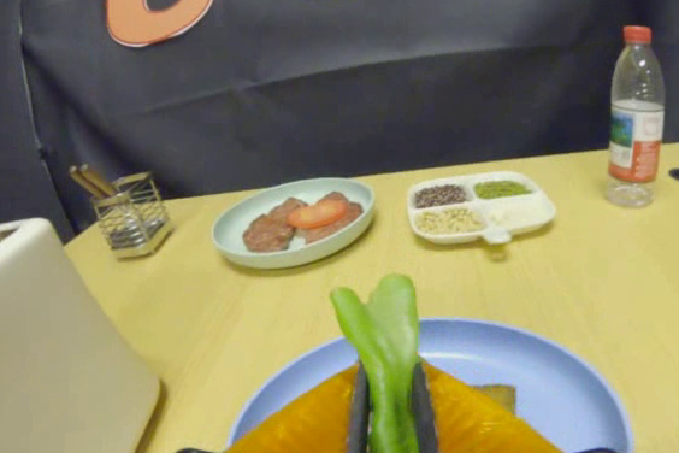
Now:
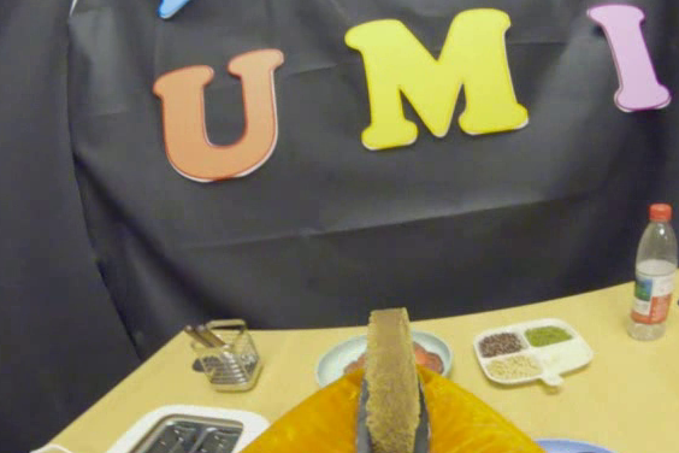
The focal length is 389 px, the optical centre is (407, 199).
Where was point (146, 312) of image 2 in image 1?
[83, 192]
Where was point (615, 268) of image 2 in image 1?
[592, 132]
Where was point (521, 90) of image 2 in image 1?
out of view
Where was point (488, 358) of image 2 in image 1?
[420, 209]
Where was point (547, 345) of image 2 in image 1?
[497, 198]
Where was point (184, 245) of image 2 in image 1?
[121, 118]
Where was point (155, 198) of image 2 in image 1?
[94, 72]
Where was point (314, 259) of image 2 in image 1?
[249, 118]
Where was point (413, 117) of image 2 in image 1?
out of view
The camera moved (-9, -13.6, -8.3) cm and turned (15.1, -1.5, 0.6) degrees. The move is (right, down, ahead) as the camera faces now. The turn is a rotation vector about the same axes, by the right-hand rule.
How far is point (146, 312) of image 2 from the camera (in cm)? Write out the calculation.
In image 1: (83, 192)
Lens distortion: too large to triangulate
Depth by eye ~ 76.4 cm
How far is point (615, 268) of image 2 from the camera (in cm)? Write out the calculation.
In image 1: (592, 132)
Lens distortion: too large to triangulate
Depth by eye ~ 82.2 cm
